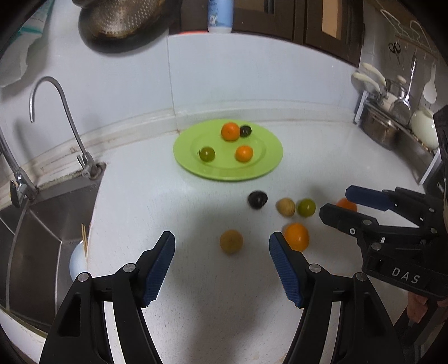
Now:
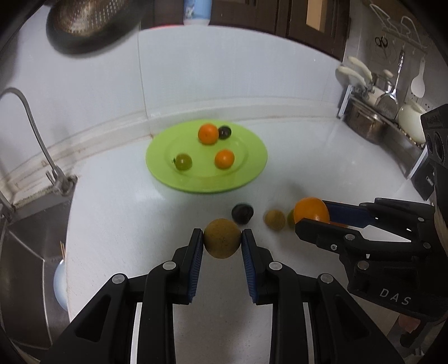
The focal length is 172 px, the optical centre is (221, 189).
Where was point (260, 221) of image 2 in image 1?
[272, 208]
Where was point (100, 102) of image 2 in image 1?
[131, 98]
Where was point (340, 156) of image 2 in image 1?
[353, 158]
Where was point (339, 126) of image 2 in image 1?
[355, 131]
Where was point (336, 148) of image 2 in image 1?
[349, 151]
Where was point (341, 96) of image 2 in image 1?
[357, 101]
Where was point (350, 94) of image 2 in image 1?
[365, 100]
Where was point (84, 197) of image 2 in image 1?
[112, 180]
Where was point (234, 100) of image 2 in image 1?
[255, 103]
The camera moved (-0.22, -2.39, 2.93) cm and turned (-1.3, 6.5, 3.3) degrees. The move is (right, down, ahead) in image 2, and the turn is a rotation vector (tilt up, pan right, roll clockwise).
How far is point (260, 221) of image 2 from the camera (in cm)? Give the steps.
Same point in image 1: (272, 208)
Lens distortion: small
Corrected for the turn = (272, 208) rotated by (1.3, -6.5, -3.3) degrees = (252, 201)
Shift in y = 201 - 221 = -20 px
Pixels from centre = 201 - 189 = 12 px
Depth = (focal length * move down - pixels from centre * move ahead) / shift = (172 * (-2.39) - 12 * 2.93) / (-20) = (-411.08 - 35.16) / (-20) = -446.24 / (-20) = 22.3 cm
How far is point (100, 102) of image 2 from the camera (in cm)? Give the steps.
Same point in image 1: (131, 98)
Lens distortion: too large to triangulate
Estimated depth ~ 25.8 cm
